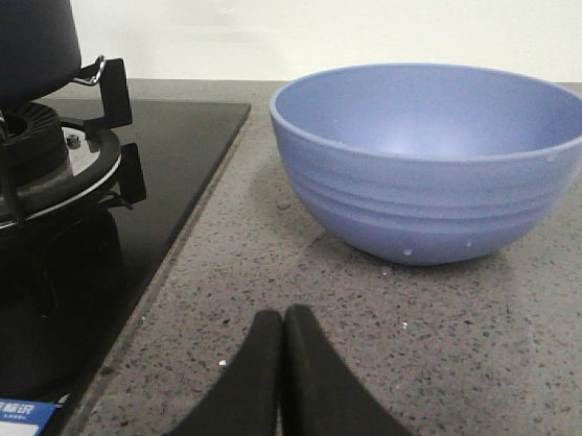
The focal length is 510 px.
distance from the point at (245, 389) to the point at (223, 201) (centimeters): 24.2
larger camera distance the point at (223, 201) or the point at (392, 232): point at (223, 201)
front-most of the point at (245, 389), the point at (53, 407): point at (245, 389)
distance camera to the point at (283, 51) (centimeters): 56.5
